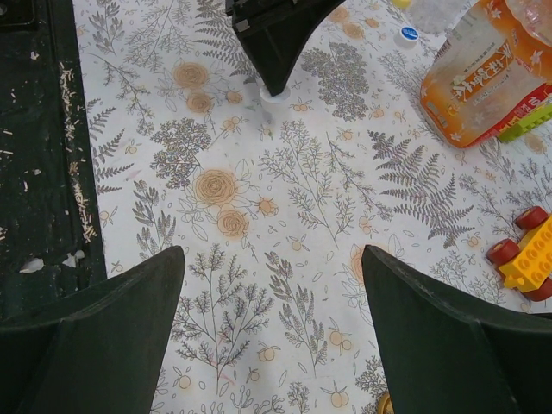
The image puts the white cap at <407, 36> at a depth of 18 inches.
